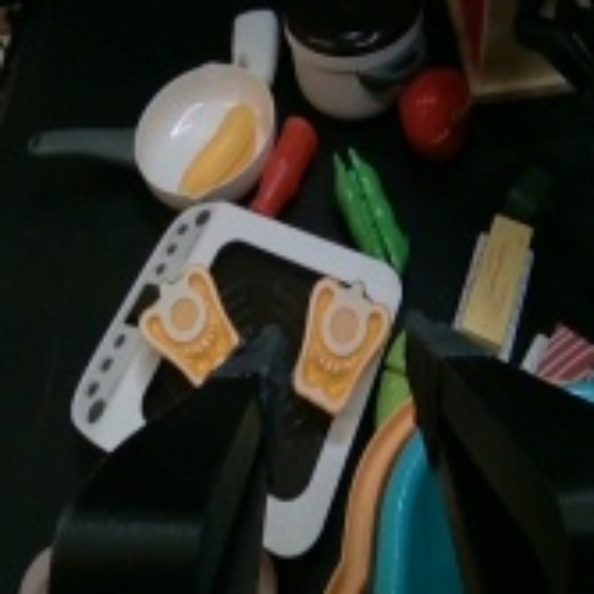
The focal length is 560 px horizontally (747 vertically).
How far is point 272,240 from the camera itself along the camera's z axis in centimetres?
38.1

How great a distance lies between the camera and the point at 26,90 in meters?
0.56

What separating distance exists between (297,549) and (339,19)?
0.28 m

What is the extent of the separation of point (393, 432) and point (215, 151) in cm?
27.1

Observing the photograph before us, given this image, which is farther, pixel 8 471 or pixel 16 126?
pixel 16 126

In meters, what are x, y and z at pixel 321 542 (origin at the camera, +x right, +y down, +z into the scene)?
(0.014, 0.102, 0.312)

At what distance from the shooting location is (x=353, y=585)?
191 millimetres

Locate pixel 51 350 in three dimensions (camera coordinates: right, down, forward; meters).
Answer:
(-0.174, 0.028, 0.402)

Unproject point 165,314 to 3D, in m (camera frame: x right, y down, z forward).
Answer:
(-0.079, 0.008, 0.339)

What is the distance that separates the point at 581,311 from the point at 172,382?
0.26 m

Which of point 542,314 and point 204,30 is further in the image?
point 204,30

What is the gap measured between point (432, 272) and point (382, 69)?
12.1 centimetres

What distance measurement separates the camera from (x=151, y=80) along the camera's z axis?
0.53 m

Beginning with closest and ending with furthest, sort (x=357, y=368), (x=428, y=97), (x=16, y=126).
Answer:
(x=357, y=368)
(x=428, y=97)
(x=16, y=126)

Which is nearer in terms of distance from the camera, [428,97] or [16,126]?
[428,97]

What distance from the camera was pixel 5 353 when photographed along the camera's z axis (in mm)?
409

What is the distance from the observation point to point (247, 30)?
502mm

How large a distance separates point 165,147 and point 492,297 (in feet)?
0.90

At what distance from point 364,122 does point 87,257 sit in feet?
0.77

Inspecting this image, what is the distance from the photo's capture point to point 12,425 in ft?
1.24

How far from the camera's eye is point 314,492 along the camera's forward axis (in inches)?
12.05

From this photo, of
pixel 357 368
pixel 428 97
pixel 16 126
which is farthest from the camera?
pixel 16 126

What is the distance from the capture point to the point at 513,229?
0.35 m
